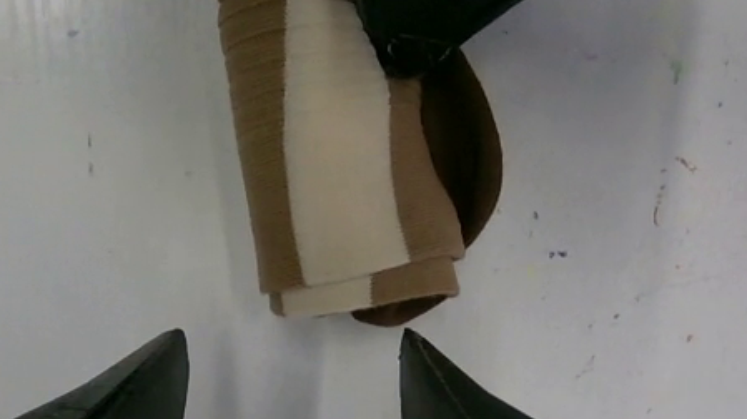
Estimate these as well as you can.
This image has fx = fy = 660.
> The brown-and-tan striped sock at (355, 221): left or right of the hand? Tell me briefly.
Right, that's it.
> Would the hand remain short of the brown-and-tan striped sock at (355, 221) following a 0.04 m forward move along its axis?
No.
